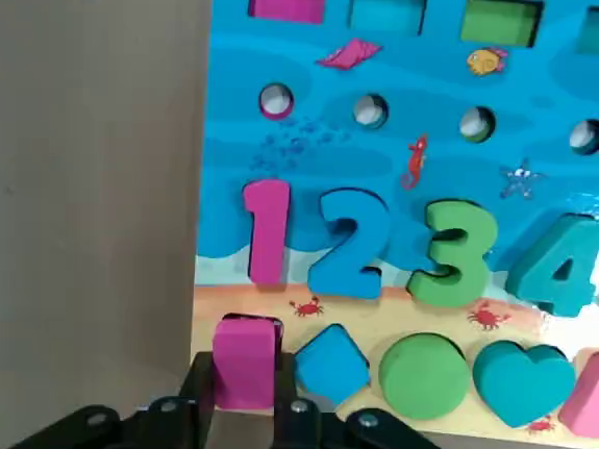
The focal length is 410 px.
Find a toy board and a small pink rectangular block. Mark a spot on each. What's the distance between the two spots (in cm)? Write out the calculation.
Toy board: pixel (401, 165), depth ≈ 13.7 cm
Small pink rectangular block: pixel (246, 341), depth ≈ 14.2 cm
Offset across the image ≈ 8.0 cm
Depth offset = 14.2 - 13.7 = 0.5 cm
Straight-line distance = √(offset across the image² + depth offset²) = √(8.0² + 0.5²) = 8.0 cm
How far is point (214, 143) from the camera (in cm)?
13.6
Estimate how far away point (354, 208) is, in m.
0.14
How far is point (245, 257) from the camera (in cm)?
14.6
